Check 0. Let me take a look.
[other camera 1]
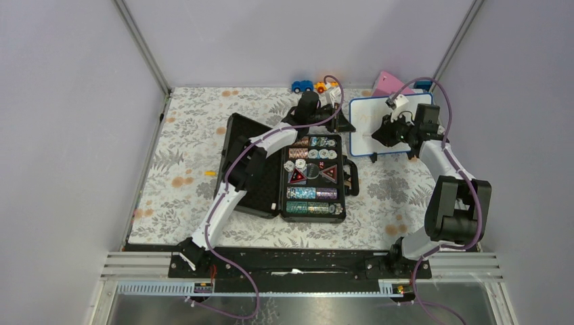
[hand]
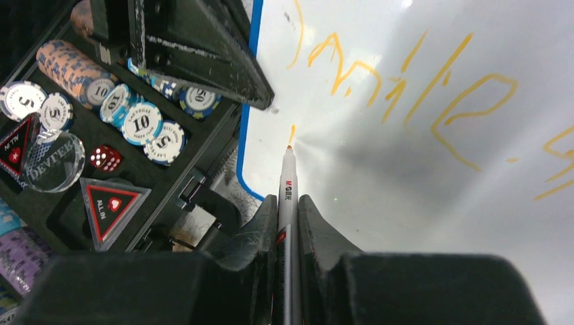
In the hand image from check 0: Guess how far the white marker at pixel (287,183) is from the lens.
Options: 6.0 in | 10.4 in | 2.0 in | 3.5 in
6.0 in

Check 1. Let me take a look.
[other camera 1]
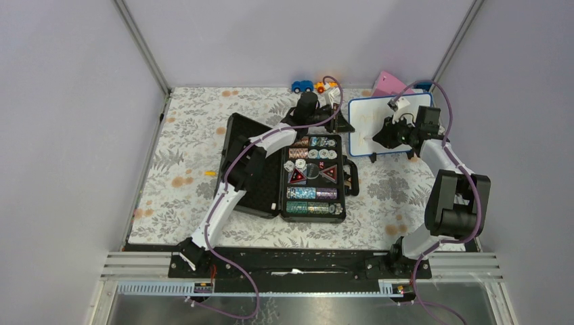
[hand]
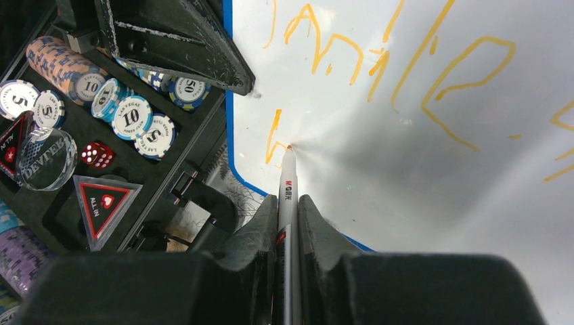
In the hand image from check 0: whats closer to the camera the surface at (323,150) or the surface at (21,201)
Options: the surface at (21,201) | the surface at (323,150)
the surface at (323,150)

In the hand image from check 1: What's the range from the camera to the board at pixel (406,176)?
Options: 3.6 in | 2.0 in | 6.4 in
6.4 in

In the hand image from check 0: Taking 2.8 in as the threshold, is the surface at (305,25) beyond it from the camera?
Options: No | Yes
Yes

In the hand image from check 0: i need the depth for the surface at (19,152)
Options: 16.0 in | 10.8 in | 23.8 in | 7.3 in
10.8 in

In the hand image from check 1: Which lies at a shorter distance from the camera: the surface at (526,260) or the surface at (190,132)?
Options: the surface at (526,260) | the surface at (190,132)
the surface at (526,260)

